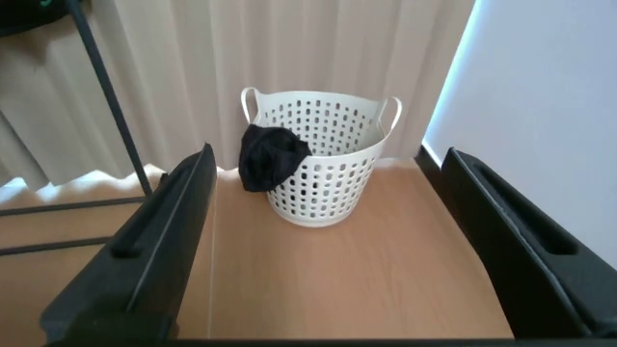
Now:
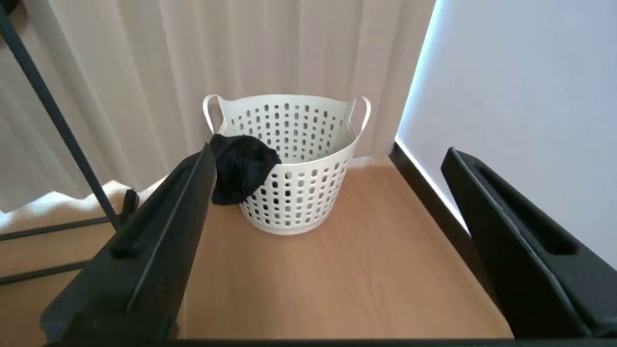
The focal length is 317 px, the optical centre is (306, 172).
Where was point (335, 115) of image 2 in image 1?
[365, 114]
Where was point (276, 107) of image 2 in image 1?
[308, 103]
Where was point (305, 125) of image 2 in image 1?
[334, 123]
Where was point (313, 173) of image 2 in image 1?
[342, 168]
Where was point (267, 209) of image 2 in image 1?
[294, 200]
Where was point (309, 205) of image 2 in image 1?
[335, 199]
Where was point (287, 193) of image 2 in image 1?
[315, 185]
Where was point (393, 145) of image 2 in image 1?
[420, 148]
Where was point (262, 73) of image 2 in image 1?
[298, 70]
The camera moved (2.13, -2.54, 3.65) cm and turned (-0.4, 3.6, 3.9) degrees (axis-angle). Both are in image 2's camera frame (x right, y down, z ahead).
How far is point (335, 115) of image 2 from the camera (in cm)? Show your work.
In image 1: (365, 114)
Lens distortion: small
With the camera's turn undone = (365, 114) rotated by (0.4, -3.6, -3.9) degrees = (341, 109)
Disparity in x = 341 − 335 = 6 px, too small to triangulate
Depth ≈ 104.2 cm
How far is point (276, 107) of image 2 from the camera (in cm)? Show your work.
In image 1: (308, 103)
Lens distortion: small
With the camera's turn undone = (308, 103) rotated by (0.4, -3.6, -3.9) degrees = (283, 101)
Disparity in x = 283 − 276 = 7 px, too small to triangulate
Depth ≈ 108.3 cm
